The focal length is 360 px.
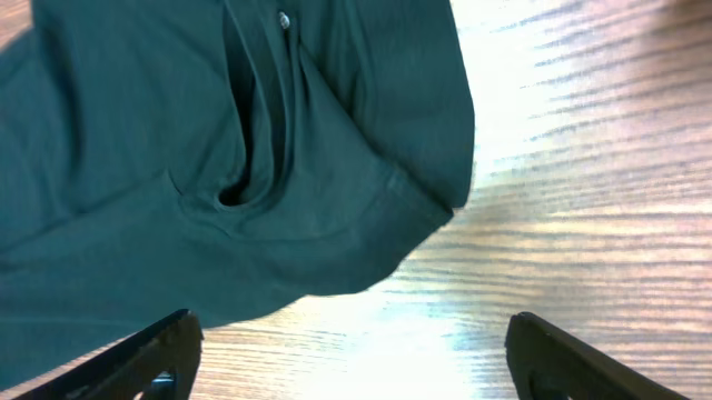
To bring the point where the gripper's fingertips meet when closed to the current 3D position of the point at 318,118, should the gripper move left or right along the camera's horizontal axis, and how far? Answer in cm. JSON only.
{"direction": "left", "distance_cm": 2.3}

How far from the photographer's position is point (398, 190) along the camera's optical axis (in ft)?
0.777

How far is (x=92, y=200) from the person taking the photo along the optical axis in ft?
1.015

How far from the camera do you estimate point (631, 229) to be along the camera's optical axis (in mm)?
203

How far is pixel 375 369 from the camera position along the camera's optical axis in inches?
9.99

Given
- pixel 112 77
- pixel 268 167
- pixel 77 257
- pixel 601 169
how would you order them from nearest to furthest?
pixel 601 169 < pixel 268 167 < pixel 112 77 < pixel 77 257

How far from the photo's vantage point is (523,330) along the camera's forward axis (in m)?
0.086

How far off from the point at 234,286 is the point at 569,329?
0.231 metres

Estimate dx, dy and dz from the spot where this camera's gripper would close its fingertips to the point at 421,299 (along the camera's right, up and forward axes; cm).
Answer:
(4.6, -3.3, 14.6)

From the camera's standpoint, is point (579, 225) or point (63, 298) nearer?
point (579, 225)

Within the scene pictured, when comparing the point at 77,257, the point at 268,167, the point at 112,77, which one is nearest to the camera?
the point at 268,167

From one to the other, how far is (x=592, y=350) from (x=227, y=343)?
276mm

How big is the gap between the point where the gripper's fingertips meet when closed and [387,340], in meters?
0.169

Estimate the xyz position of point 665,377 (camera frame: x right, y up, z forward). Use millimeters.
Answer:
(179, -102, 205)

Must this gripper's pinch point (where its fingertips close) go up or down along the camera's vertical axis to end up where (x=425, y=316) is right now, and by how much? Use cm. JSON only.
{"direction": "down", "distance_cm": 4.4}

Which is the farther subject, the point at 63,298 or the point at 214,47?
the point at 63,298

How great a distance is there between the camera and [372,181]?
0.241 metres

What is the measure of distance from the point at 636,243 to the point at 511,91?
11.3 centimetres

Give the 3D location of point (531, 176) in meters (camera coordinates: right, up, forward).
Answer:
(0.107, 0.013, 0.216)

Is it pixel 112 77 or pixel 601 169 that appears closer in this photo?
pixel 601 169

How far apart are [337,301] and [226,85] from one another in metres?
0.177

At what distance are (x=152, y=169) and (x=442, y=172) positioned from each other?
226mm

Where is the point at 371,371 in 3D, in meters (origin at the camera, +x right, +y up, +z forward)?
(0.013, -0.123, 0.255)

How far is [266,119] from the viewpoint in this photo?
0.254m

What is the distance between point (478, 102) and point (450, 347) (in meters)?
0.159

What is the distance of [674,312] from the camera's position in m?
0.201

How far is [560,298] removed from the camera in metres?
0.217
